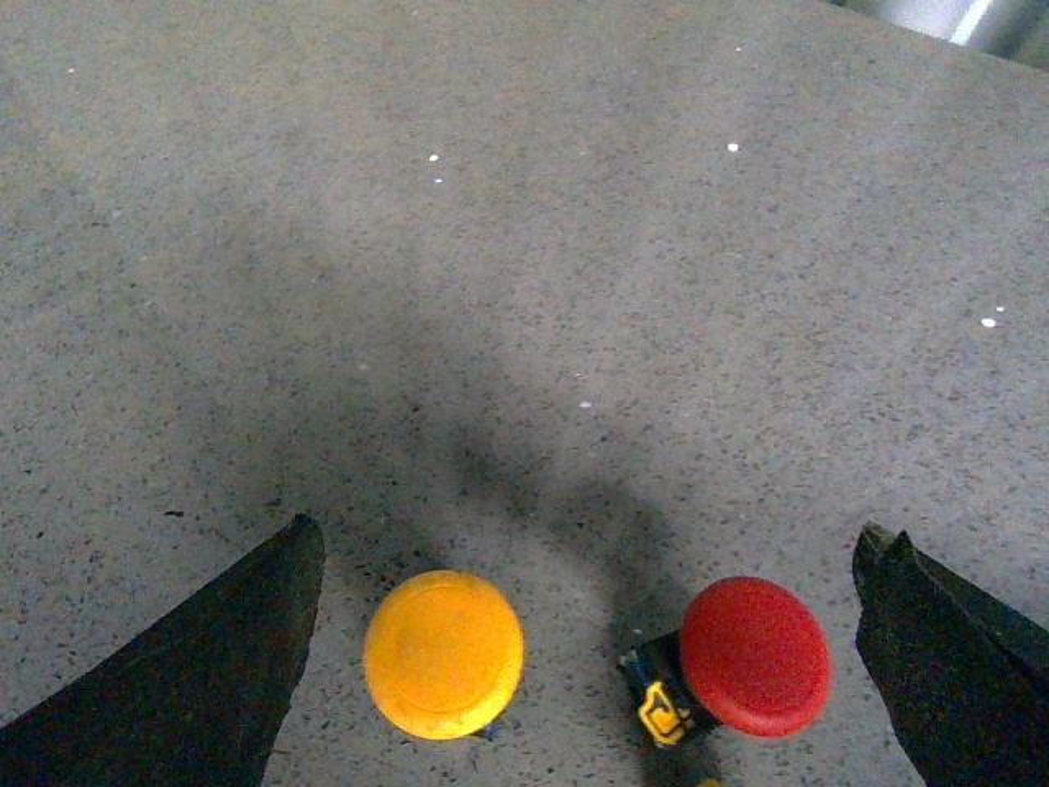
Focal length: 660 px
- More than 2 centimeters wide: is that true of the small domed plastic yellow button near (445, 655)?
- Yes
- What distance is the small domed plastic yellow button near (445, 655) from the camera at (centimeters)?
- 14.7 centimeters, roughly.
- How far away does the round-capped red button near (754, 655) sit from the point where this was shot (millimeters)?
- Looks like 157 millimeters.
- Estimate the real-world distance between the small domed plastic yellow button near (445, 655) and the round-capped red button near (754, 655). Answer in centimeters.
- Approximately 7.4 centimeters.
